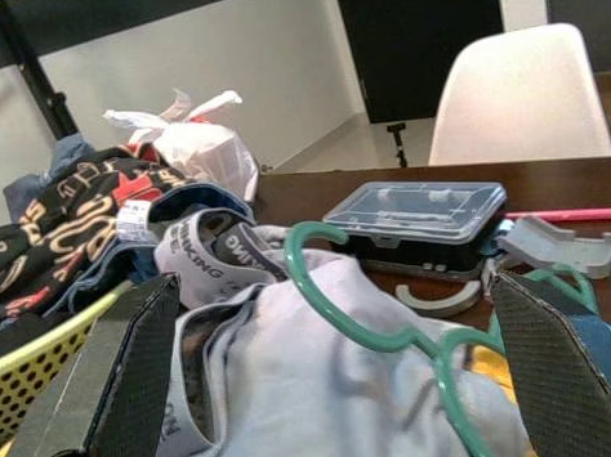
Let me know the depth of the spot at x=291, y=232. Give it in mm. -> 219
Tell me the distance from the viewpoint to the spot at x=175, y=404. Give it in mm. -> 188
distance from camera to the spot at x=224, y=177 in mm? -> 681
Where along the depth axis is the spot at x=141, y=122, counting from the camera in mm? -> 693
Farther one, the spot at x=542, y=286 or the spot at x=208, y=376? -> spot at x=208, y=376
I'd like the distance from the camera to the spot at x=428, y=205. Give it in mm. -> 424
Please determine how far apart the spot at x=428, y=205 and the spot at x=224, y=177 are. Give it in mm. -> 331
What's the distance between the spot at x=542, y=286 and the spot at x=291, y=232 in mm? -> 132
